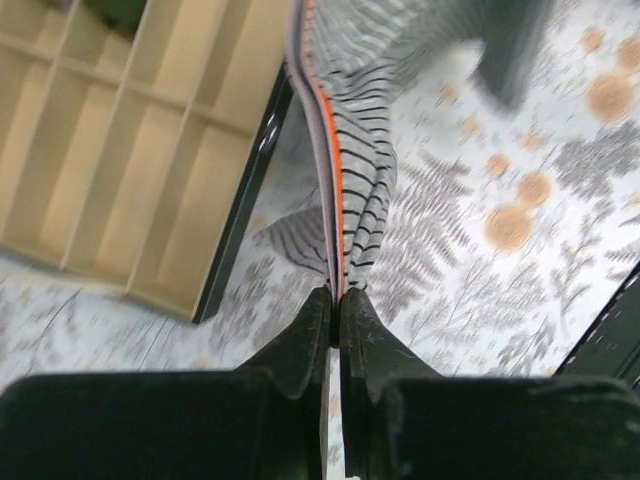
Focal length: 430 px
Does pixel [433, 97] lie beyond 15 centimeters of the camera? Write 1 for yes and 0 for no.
1
